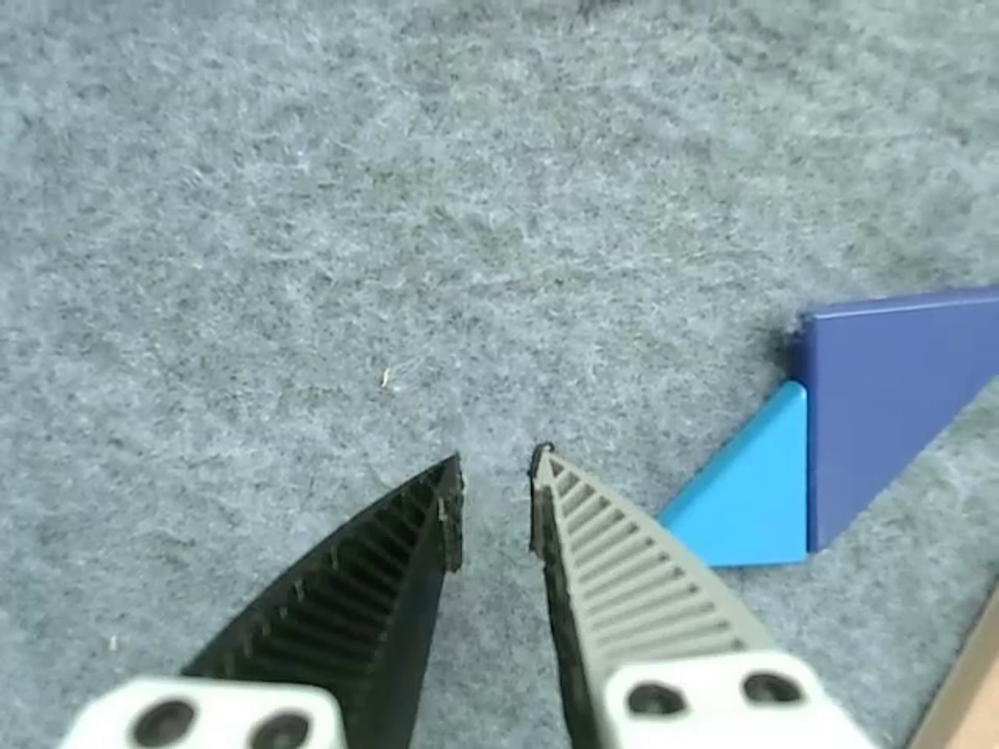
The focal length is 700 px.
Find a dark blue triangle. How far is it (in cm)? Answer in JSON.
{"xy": [890, 367], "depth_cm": 12.6}
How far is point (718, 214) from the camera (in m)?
0.13
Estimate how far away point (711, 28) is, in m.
0.12
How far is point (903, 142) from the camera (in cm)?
12.8
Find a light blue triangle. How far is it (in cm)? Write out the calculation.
Position in the image: (740, 514)
Edges: (724, 448), (806, 527)
Size in the image = √((806 - 724)² + (527 - 448)²) = 114 px
Physical size ≈ 2.1 cm
Depth = focal length · physical size / size in the image = 700 · 2.1 / 114 = 12.9 cm
